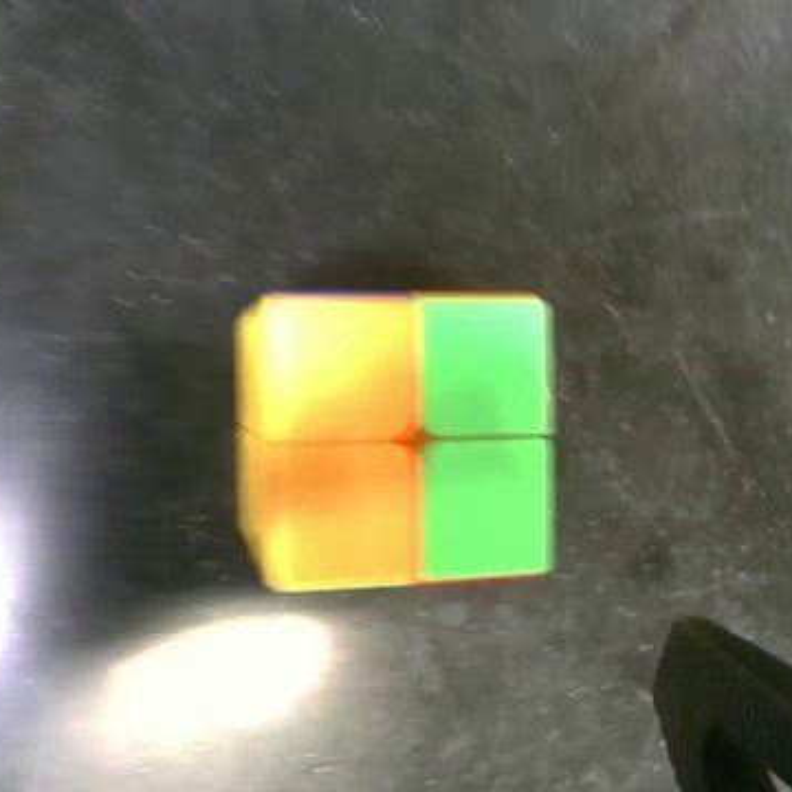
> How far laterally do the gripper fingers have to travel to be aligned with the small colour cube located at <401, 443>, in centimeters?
right 1.4
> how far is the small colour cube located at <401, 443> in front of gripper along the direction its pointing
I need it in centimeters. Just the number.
3.2
